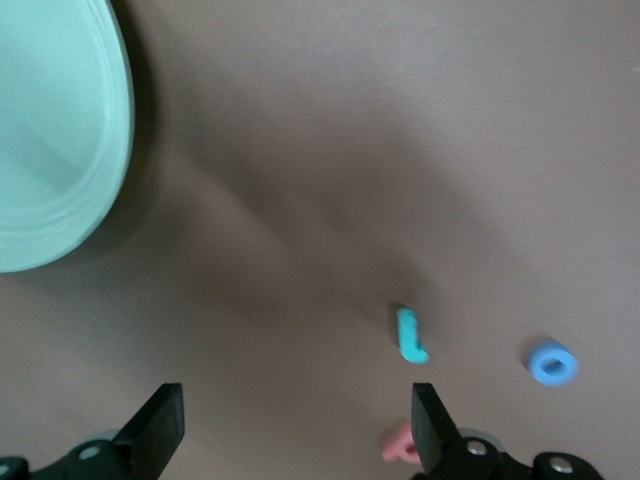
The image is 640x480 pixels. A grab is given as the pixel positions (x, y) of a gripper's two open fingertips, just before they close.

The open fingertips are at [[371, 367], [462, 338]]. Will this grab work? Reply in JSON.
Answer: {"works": true}

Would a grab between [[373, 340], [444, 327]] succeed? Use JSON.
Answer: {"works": true}

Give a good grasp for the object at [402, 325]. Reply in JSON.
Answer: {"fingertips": [[376, 345], [446, 333]]}

